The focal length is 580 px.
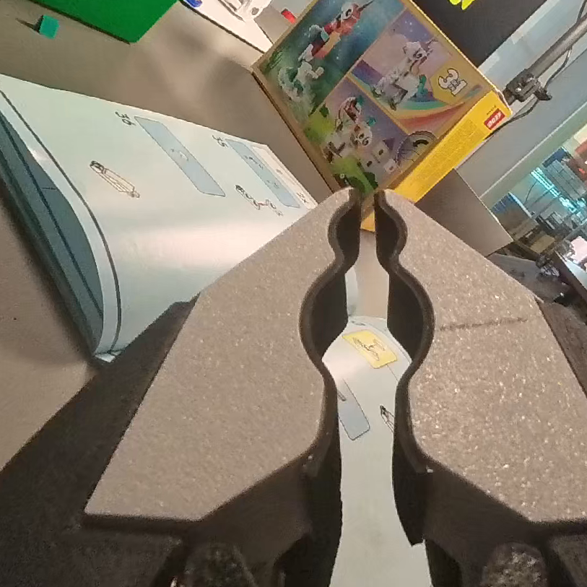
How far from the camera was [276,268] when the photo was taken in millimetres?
106

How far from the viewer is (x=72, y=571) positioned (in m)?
0.066

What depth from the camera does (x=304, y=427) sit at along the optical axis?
0.252ft

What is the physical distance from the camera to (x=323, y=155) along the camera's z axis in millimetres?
462

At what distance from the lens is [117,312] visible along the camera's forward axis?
0.613 ft

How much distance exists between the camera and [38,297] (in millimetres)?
187

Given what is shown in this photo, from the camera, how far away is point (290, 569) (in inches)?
6.70

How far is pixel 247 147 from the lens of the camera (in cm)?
33.3
